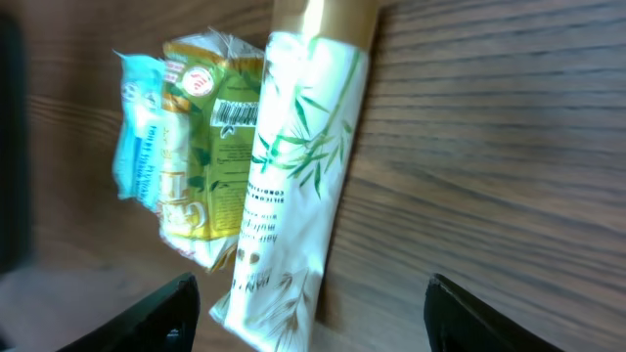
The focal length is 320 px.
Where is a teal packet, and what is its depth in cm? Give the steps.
Position in the image: (138, 161)
Opposite edges: (136, 199), (142, 55)
Apparent size = √((142 - 136)² + (199 - 55)²) = 144 px
Real size ≈ 10.4 cm
Distance from the camera = focal length × real size / apparent size = 320 × 10.4 / 144 = 23.1 cm
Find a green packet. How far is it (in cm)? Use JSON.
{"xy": [213, 64], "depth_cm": 15.5}
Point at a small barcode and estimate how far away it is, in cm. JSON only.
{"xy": [233, 113], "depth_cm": 17.6}
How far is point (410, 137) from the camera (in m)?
0.16
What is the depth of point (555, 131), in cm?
13.2
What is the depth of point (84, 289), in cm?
36.3
